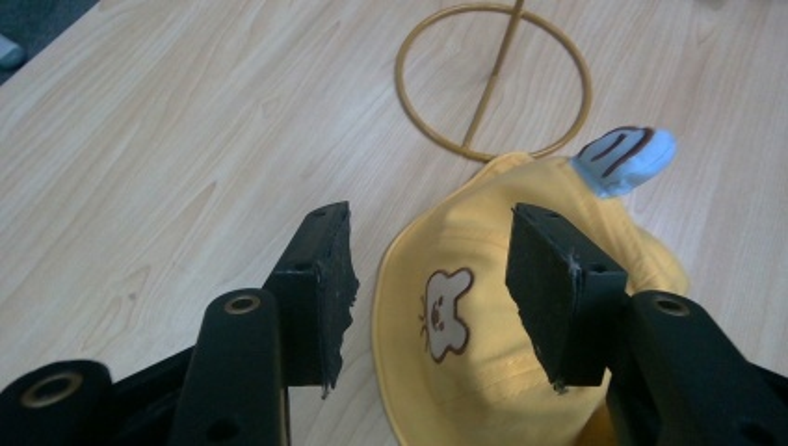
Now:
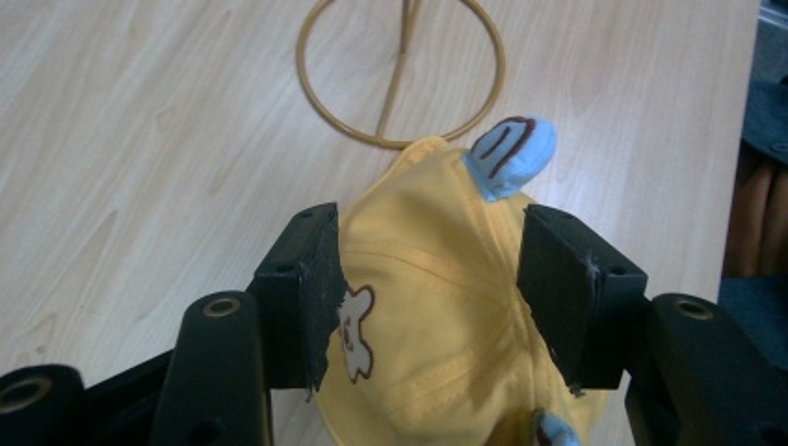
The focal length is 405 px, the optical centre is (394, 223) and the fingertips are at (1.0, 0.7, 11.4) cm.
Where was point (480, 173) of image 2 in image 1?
[590, 174]
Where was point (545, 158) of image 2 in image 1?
[666, 160]
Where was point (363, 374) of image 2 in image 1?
[454, 350]
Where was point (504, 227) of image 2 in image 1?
[618, 220]
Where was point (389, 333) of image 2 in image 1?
[488, 311]
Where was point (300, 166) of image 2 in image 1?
[388, 164]
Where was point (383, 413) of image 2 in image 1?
[476, 388]
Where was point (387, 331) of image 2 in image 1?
[486, 309]
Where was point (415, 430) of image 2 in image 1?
[510, 406]
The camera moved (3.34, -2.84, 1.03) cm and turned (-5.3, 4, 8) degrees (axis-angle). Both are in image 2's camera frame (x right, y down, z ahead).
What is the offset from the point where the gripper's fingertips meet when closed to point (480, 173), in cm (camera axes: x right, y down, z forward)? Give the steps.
Match in image 1: (590, 174)
Lens distortion: small
Corrected for the turn = (590, 174) rotated by (5.3, -4, -8) degrees = (548, 113)
Disparity in x = 548 − 480 = 68 px
Pixels from centre = 548 − 394 = 154 px
Depth = (focal length × move right − pixels from centre × move ahead) ÷ disparity = (405 × 3.34 − 154 × 1.03) ÷ 68 = (1352.7 − 158.62) ÷ 68 = 1194.08 ÷ 68 = 17.6 cm
Right of the camera = (x − centre x) × depth ÷ focal length = (480 − 394) × 17.6 ÷ 405 = 3.7 cm
Down from the camera = (y − centre y) × depth ÷ focal length = (173 − 223) × 17.6 ÷ 405 = -2.2 cm
From the fingertips = (right, down, depth) − fingertips = (3.7, -2.2, 17.6) − (1.0, 0.7, 11.4) = (2.7, -2.9, 6.2) cm
Between the fingers? no
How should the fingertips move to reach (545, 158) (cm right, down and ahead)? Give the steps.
Match in image 1: (666, 160)
Lens distortion: small
Corrected for the turn = (666, 160) rotated by (5.3, -4, -8) degrees = (619, 90)
Disparity in x = 619 − 545 = 74 px
Pixels from centre = 619 − 394 = 225 px
Depth = (focal length × move right − pixels from centre × move ahead) ÷ disparity = (405 × 3.34 − 225 × 1.03) ÷ 74 = (1352.7 − 231.75) ÷ 74 = 1120.95 ÷ 74 = 15.1 cm
Right of the camera = (x − centre x) × depth ÷ focal length = (545 − 394) × 15.1 ÷ 405 = 5.6 cm
Down from the camera = (y − centre y) × depth ÷ focal length = (158 − 223) × 15.1 ÷ 405 = -2.4 cm
From the fingertips = (right, down, depth) − fingertips = (5.6, -2.4, 15.1) − (1.0, 0.7, 11.4) = (4.6, -3.1, 3.7) cm
Between the fingers? no
